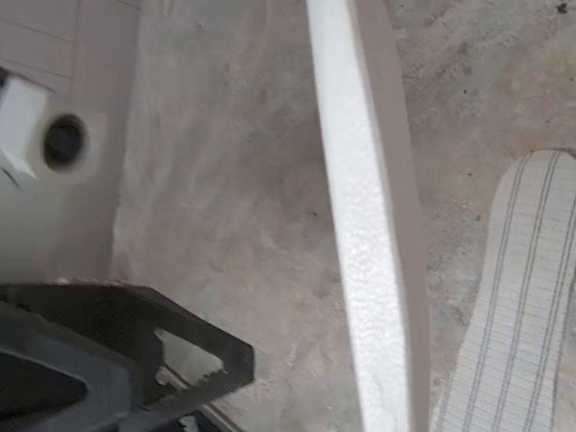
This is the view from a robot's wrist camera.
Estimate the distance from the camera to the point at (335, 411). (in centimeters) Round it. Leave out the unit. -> 37
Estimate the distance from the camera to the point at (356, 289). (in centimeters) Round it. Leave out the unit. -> 9
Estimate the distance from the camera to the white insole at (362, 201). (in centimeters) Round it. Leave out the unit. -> 9
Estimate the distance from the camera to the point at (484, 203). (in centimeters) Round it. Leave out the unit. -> 29
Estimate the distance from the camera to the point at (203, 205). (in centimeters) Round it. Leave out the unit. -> 55
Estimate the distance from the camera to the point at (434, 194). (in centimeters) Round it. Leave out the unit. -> 32
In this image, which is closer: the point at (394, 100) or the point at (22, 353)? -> point at (394, 100)
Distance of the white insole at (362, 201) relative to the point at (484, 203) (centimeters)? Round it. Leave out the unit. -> 22
